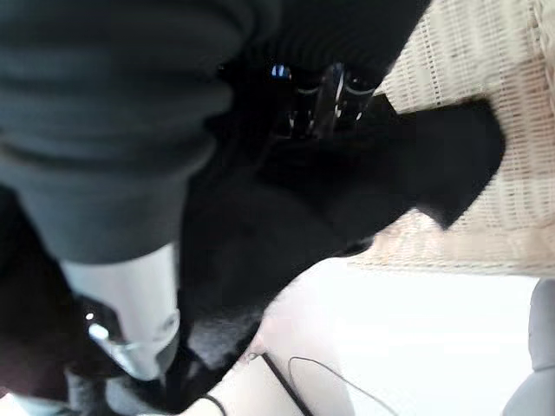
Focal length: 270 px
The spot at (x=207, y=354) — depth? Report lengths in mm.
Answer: 125 mm
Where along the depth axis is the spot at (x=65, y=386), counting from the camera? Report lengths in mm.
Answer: 108 mm
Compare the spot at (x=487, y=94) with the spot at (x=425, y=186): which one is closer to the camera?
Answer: the spot at (x=425, y=186)
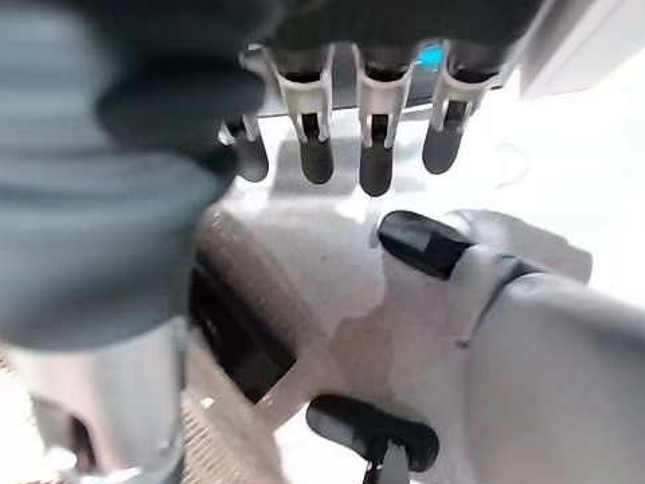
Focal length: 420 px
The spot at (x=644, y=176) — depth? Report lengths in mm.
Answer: 586 mm
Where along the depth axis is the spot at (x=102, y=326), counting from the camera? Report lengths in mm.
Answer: 59 mm
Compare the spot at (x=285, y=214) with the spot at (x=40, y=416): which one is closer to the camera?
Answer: the spot at (x=40, y=416)
